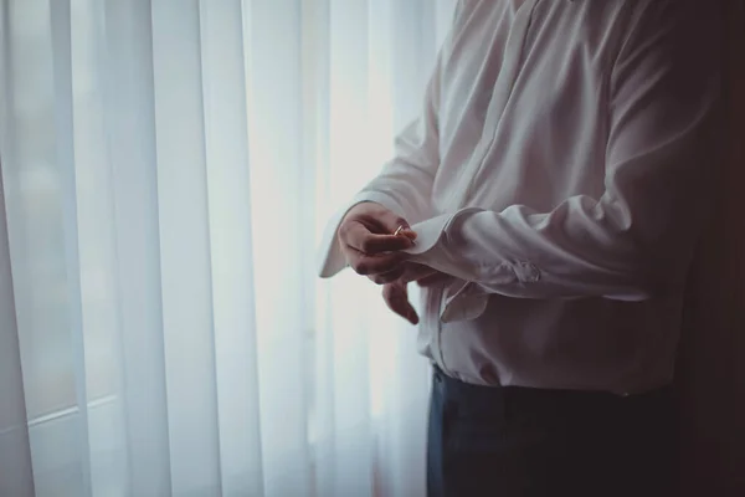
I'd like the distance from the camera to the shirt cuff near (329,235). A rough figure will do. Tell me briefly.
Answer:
It's roughly 104 cm from the lens.
